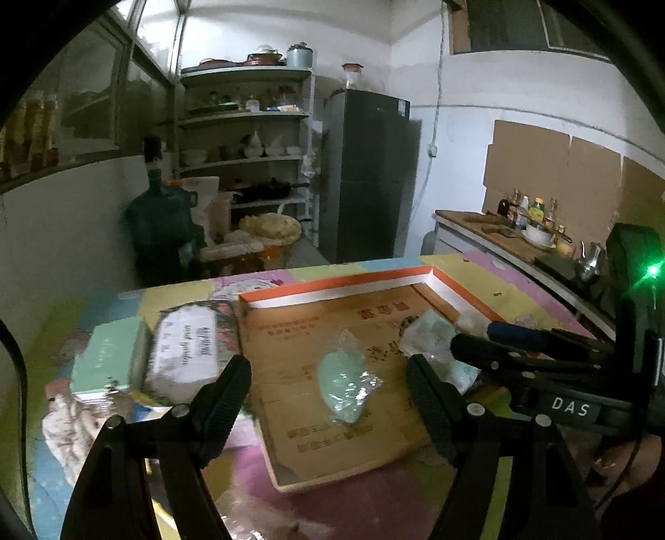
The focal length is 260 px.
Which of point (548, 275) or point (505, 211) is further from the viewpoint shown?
point (505, 211)

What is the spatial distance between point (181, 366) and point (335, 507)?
0.495 ft

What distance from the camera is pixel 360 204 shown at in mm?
1920

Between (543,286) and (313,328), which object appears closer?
(313,328)

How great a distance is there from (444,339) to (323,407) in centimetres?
12.0

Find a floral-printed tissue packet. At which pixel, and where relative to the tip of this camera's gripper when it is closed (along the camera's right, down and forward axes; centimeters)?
[187,353], offset (-11.1, 1.4, 4.1)

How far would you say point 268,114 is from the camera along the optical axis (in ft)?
4.801

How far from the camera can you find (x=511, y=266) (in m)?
0.817

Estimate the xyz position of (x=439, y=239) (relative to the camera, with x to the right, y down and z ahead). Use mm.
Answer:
(567, -265, 1226)

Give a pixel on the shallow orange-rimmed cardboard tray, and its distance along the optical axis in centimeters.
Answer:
(333,287), 34.1 centimeters

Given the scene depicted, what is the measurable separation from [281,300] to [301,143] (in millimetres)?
1820

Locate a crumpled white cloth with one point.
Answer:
(71, 432)

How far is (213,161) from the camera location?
5.433 feet

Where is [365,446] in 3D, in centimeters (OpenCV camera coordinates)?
(2.7, 12.2, 17.2)

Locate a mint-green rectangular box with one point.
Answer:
[110,357]

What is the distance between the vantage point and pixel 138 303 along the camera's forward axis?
31.4 cm

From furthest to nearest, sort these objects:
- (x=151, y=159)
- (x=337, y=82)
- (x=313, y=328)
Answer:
(x=337, y=82), (x=151, y=159), (x=313, y=328)

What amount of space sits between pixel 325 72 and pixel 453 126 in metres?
1.205

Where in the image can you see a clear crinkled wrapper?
(343, 386)

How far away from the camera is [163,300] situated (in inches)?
12.86

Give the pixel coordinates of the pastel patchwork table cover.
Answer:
(374, 507)

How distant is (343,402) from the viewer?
17.7cm

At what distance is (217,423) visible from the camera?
0.072 m
